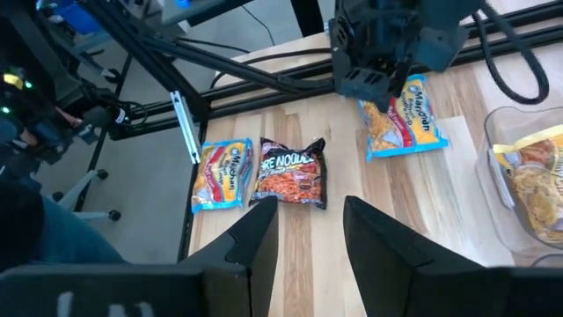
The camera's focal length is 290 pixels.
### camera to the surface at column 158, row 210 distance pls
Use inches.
It's roughly 64 in from the lens.

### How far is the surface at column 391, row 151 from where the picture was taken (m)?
I'd say 0.45 m.

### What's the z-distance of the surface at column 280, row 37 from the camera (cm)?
It's about 183 cm away.

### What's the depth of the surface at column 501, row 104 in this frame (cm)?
Estimated at 45 cm.

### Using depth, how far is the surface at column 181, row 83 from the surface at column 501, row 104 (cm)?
About 56 cm.

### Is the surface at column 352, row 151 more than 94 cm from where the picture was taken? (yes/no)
No.

